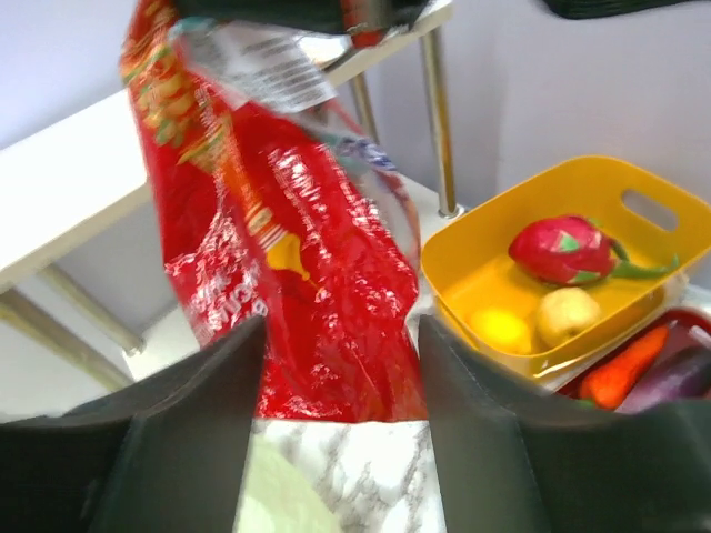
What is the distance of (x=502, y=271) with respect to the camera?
0.62 m

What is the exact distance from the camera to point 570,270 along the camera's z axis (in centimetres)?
53.5

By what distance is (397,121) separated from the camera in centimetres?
76.4

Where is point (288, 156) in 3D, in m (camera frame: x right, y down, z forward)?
(-0.025, -0.041, 0.153)

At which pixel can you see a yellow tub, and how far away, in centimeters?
[656,205], 54.9 centimeters

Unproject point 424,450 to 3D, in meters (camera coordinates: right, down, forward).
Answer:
(0.076, 0.204, 0.496)

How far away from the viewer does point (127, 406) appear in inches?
2.90

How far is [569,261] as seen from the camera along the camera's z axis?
1.746 ft

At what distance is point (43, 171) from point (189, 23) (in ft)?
1.04

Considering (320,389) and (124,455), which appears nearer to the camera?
(124,455)

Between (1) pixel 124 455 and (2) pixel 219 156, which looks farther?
(2) pixel 219 156

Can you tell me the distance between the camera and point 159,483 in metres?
0.07

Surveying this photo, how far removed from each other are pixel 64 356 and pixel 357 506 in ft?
1.07

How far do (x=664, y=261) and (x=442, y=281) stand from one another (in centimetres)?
28.3

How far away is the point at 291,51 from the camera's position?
17.0cm

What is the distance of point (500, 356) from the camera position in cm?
44.0

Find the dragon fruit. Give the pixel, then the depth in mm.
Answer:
(567, 250), 530 mm

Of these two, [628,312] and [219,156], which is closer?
[219,156]

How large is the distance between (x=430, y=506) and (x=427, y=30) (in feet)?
1.60
